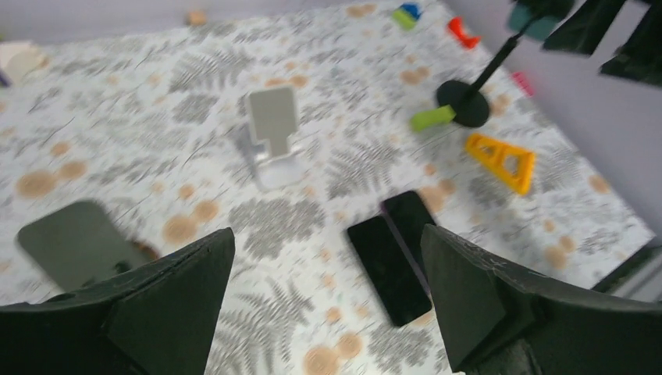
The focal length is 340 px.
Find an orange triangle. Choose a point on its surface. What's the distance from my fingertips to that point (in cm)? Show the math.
Where the fingertips would meet: pixel (327, 233), depth ≈ 14.9 cm
Orange triangle: pixel (490, 151), depth ≈ 60.5 cm
Forward = object depth − fingertip depth = 60.5 − 14.9 = 45.6 cm
Right of the fingertips ≈ 28.8 cm
Down from the fingertips ≈ -9.0 cm
Distance = √(forward² + right² + down²) = √(45.6² + 28.8² + (-9.0)²) = 54.7 cm
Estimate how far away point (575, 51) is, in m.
0.324
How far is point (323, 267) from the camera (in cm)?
44.1
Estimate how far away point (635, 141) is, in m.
0.602
